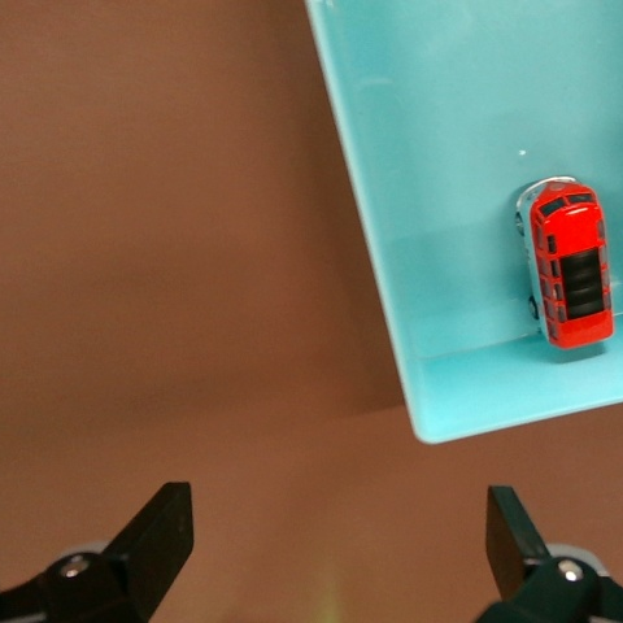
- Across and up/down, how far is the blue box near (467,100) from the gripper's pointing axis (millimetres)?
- 77 millimetres to the right, 187 millimetres up
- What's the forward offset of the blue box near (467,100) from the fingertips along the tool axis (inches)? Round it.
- 8 inches
